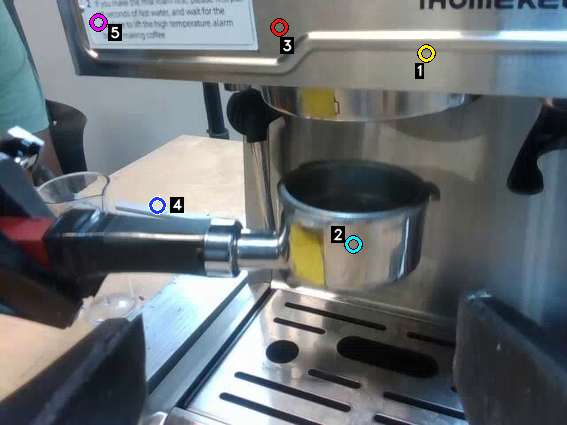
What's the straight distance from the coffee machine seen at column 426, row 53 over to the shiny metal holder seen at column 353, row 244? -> ~0.074 m.
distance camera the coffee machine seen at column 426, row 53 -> ~0.150 m.
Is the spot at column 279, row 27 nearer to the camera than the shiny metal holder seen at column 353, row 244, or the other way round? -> The spot at column 279, row 27.
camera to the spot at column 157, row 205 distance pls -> ~0.619 m.
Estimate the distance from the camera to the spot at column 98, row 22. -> ~0.192 m.
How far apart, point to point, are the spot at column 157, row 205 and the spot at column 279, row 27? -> ~0.480 m.
